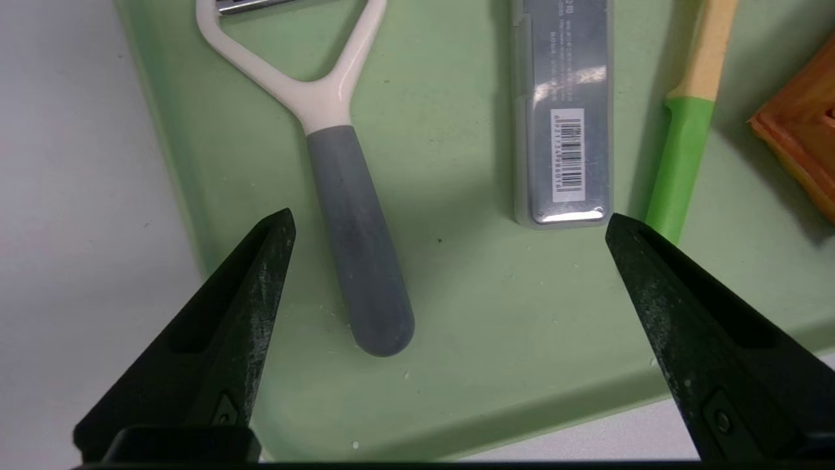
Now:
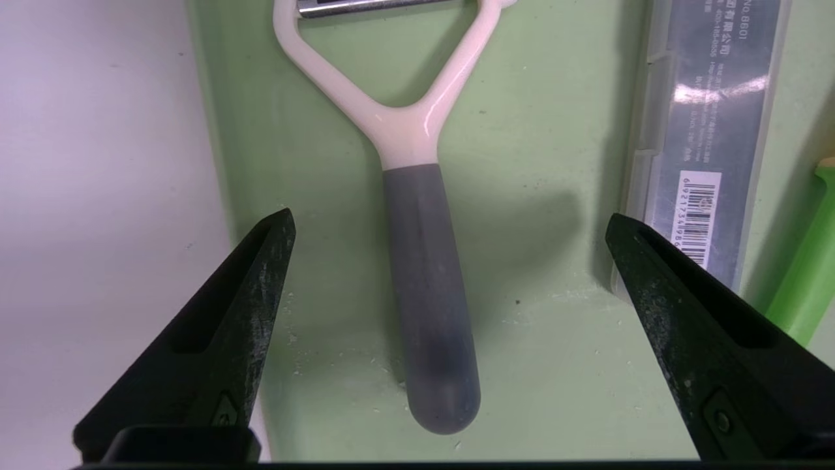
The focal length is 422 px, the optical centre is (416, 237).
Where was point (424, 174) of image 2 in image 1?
[340, 133]
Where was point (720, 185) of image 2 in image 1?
[584, 118]
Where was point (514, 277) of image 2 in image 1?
[433, 219]
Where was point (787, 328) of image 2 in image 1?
[659, 232]
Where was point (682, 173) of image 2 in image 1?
[552, 112]
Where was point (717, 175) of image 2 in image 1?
[581, 110]
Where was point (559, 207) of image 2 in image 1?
[462, 155]
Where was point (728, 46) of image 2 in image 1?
[572, 6]
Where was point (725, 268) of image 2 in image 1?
[599, 185]
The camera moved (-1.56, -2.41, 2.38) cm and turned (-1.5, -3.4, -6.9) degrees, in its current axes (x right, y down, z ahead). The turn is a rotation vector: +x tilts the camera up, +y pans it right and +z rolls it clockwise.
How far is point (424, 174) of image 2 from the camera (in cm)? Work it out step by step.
Match in image 1: (340, 133)
Lens distortion: small
Without the rotation = (340, 133) rotated by (1.5, 3.4, 6.9) degrees = (379, 115)
Parallax in y = 115 − 174 = -59 px
Pixels from centre = 115 − 237 = -122 px
Depth = (focal length × move down − pixels from centre × move ahead) ÷ parallax = (422 × (-2.41) − (-122) × 2.38) ÷ (-59) = (-1017.02 − (-290.36)) ÷ (-59) = -726.66 ÷ (-59) = 12.3 cm
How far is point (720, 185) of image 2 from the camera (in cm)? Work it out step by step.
Match in image 1: (584, 118)
Lens distortion: small
Without the rotation = (584, 118) rotated by (1.5, 3.4, 6.9) degrees = (629, 126)
Parallax in x = 629 − 720 = -91 px
Pixels from centre = 629 − 416 = 213 px
Depth = (focal length × move right − pixels from centre × move ahead) ÷ parallax = (422 × (-1.56) − 213 × 2.38) ÷ (-91) = (-658.32 − 506.94) ÷ (-91) = -1165.26 ÷ (-91) = 12.8 cm
